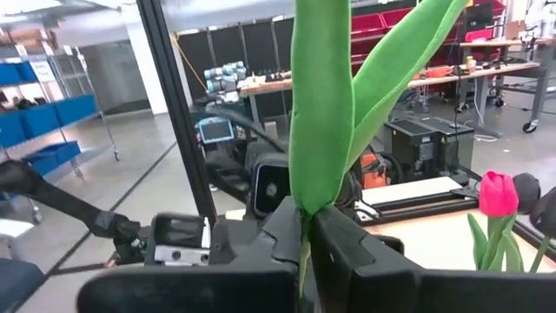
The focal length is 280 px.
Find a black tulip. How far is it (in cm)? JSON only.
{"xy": [526, 183], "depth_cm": 28.8}
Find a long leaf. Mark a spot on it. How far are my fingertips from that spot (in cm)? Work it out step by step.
Where the fingertips would meet: at (306, 206), depth ≈ 10.9 cm
Long leaf: at (321, 65), depth ≈ 8.5 cm
Ahead = object depth - fingertip depth = 8.5 - 10.9 = -2.4 cm
Right of the fingertips ≈ 0.2 cm
Down from the fingertips ≈ -4.7 cm
Total distance = √(ahead² + right² + down²) = √((-2.4)² + 0.2² + (-4.7)²) = 5.3 cm
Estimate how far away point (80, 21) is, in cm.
429.3
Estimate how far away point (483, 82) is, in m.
3.16
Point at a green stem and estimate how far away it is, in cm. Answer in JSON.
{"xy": [537, 263], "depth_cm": 26.7}
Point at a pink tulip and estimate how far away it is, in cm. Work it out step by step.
Position in the image: (499, 200)
Edge pixels: (498, 174), (498, 216)
Size in the image = 216 - 174 = 42 px
True size ≈ 4.3 cm
Distance = focal length × true size / size in the image = 280 × 4.3 / 42 = 28.7 cm
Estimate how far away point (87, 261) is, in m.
2.19
